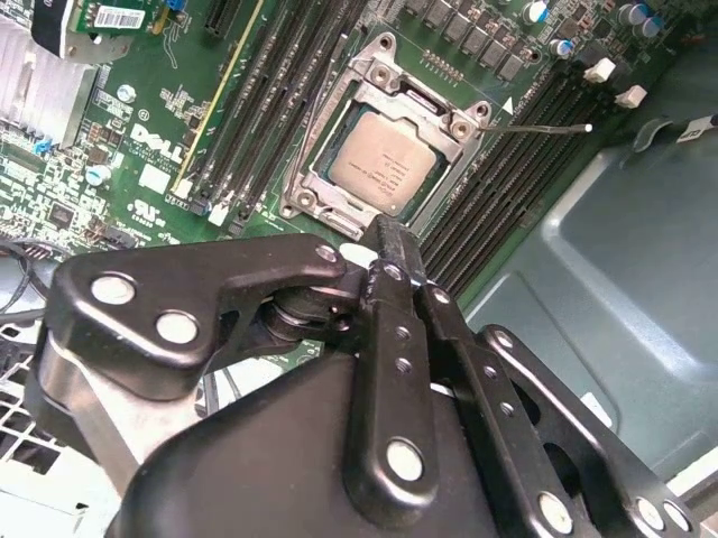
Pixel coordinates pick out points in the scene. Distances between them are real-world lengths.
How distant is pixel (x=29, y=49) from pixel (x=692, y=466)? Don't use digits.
twenty-nine centimetres
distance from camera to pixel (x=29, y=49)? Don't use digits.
nineteen centimetres
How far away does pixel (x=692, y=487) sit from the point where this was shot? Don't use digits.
twelve centimetres
